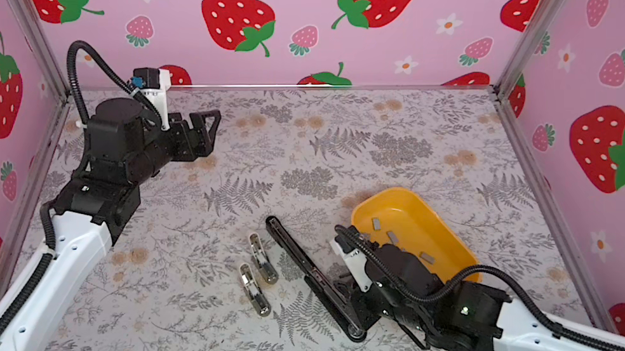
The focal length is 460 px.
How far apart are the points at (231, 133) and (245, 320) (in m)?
0.453
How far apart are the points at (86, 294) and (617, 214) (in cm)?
102.8
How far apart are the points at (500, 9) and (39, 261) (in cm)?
110.0
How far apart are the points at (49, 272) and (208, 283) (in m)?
0.470
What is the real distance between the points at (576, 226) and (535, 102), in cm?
32.8
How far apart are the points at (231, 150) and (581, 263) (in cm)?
79.6
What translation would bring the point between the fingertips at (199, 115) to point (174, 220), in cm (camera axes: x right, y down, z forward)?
-8.2, 21.6, 22.2
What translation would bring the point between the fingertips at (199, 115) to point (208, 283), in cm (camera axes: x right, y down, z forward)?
0.0, 32.2, 13.1
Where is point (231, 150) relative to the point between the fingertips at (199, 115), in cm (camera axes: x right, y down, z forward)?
3.4, 6.9, 33.9
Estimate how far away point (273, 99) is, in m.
1.213
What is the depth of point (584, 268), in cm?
97.2
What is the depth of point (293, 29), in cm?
113.8
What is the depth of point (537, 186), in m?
1.095
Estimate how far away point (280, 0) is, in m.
1.077
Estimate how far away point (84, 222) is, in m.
0.524
